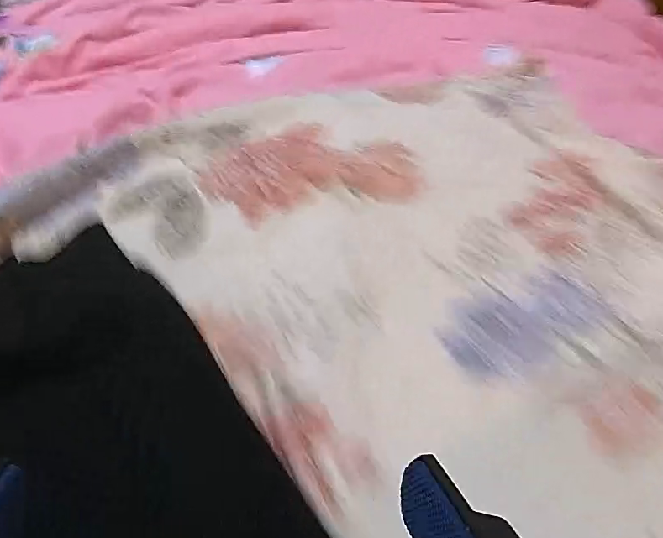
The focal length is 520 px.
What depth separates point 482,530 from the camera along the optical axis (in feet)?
0.269

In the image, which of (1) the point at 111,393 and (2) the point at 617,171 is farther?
(2) the point at 617,171

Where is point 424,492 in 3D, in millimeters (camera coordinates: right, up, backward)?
(22, -46, -102)

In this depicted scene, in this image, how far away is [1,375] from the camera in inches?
7.75

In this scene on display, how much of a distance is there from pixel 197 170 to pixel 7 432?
0.218 meters

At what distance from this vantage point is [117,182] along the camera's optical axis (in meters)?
0.335

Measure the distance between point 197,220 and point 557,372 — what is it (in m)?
0.227

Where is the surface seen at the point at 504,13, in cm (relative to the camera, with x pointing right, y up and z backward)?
(33.8, 46.7, -83.8)

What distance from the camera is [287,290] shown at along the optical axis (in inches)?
10.98

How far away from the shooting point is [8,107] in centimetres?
52.7

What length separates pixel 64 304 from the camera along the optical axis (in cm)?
22.6

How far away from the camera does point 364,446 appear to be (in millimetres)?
215

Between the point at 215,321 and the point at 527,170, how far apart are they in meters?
0.260

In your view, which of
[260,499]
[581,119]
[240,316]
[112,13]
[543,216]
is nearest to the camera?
[260,499]

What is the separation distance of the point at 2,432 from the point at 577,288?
0.321 meters

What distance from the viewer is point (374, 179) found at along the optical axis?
0.349 metres

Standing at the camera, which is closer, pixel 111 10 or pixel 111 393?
pixel 111 393

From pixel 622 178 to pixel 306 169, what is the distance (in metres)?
0.257

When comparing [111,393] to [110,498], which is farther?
[111,393]

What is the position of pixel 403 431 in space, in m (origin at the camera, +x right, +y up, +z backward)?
(0.034, -0.071, -0.223)

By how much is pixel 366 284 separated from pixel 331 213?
61 millimetres

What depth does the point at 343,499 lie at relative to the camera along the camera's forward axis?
0.196 metres

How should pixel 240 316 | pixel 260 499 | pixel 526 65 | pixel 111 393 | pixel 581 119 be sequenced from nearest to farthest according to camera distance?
pixel 260 499 → pixel 111 393 → pixel 240 316 → pixel 581 119 → pixel 526 65
